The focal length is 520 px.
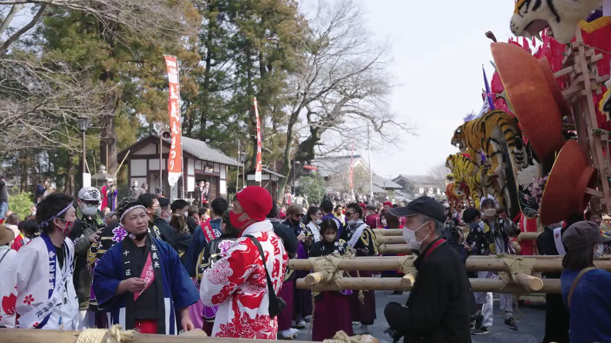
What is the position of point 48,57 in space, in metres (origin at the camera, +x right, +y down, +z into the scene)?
(-8.76, -3.89, 17.61)

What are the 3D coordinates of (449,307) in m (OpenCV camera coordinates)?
(0.82, 0.78, 2.95)

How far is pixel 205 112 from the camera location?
105 feet

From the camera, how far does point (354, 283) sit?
5.29m

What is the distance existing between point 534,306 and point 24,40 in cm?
2239

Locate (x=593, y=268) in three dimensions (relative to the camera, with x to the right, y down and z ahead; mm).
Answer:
(1844, 620, 3312)

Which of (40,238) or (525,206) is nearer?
(40,238)

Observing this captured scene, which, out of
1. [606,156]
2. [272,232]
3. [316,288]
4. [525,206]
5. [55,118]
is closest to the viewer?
[272,232]

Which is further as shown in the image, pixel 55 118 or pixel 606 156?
pixel 55 118

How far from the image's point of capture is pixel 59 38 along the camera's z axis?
844 inches

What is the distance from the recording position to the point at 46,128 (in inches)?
599

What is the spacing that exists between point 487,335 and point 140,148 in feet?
74.3

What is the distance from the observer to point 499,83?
11024mm

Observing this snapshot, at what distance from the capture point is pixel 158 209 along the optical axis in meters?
6.43

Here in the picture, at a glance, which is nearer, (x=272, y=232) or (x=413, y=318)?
(x=413, y=318)

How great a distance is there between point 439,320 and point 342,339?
0.83 m

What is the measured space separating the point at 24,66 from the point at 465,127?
43.5 feet

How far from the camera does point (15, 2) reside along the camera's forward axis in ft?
44.0

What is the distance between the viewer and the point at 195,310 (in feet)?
19.3

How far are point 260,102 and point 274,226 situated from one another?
24.7m

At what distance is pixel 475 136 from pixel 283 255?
631 cm

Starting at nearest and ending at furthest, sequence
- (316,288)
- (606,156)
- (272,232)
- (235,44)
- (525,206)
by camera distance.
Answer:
(272,232) → (316,288) → (606,156) → (525,206) → (235,44)

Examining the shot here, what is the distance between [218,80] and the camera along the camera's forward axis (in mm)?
32333
